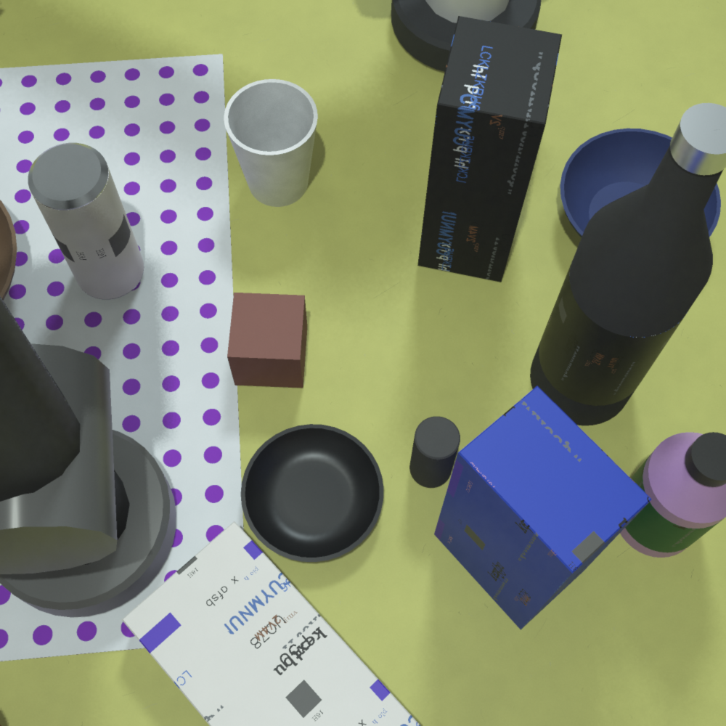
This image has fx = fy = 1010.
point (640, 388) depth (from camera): 75.2 centimetres
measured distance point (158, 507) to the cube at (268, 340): 13.7 centimetres
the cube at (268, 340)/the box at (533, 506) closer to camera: the box
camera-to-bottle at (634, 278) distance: 55.9 centimetres
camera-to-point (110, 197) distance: 67.9 centimetres
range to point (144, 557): 66.0 centimetres
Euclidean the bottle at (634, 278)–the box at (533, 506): 13.9 centimetres
